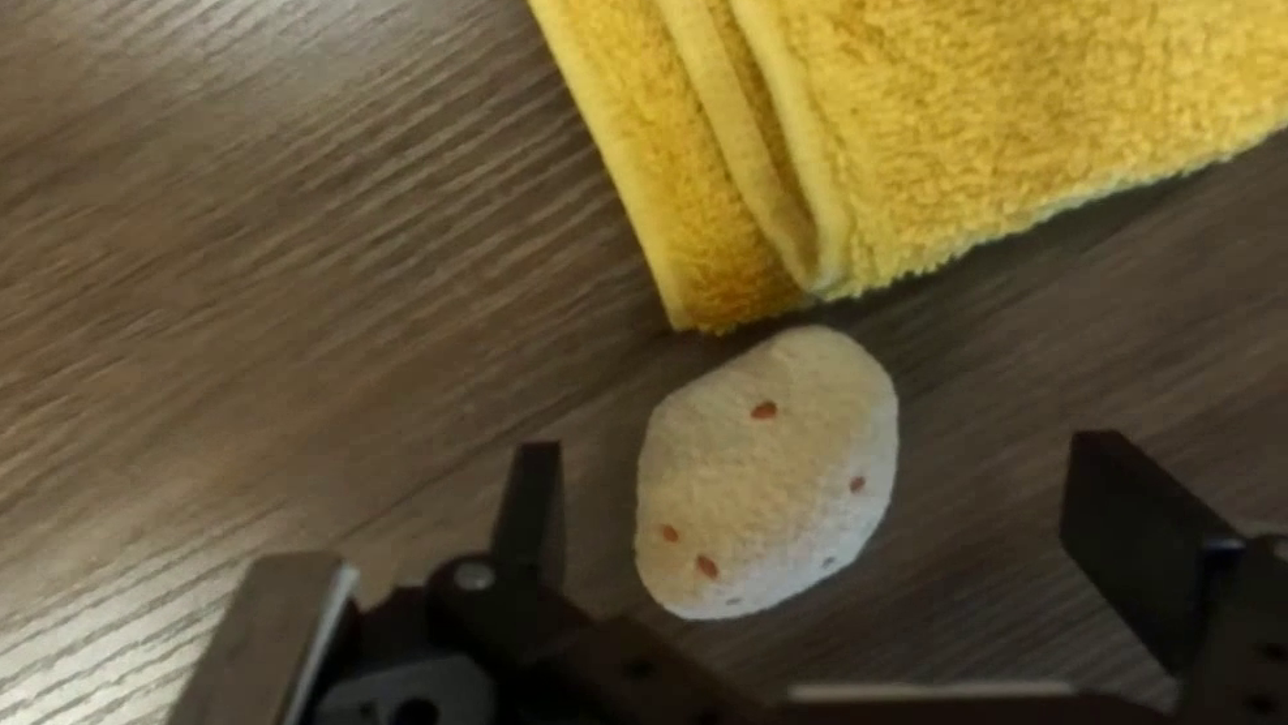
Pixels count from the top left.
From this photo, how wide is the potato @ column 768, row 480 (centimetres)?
5.2cm

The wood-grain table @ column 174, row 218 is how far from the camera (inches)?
6.8in

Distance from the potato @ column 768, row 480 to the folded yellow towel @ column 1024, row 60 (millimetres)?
80mm

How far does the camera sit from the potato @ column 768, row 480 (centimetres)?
15.6cm

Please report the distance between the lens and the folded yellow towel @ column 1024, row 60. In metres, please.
0.155m

